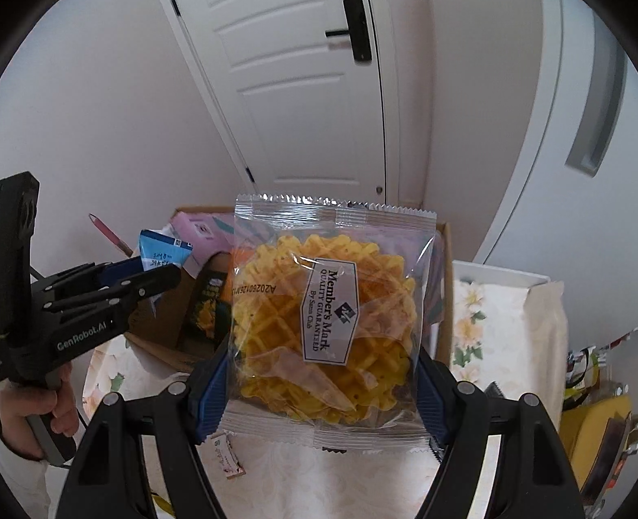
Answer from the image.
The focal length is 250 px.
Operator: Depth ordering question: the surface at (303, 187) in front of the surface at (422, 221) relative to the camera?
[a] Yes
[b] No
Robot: b
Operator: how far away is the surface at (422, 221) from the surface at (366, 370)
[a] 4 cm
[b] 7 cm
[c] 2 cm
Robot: b
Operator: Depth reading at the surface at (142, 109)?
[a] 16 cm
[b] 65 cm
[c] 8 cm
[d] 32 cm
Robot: b
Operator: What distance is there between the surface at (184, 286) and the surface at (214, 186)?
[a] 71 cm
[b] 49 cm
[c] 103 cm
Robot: c
